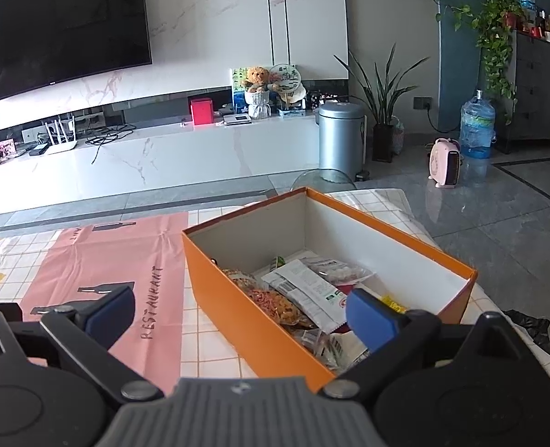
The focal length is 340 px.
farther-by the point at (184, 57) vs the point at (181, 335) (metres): 1.4
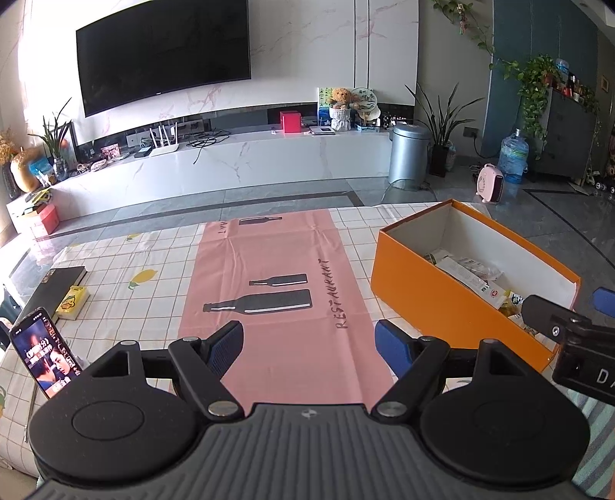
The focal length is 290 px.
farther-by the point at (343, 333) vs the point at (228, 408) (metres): 0.3
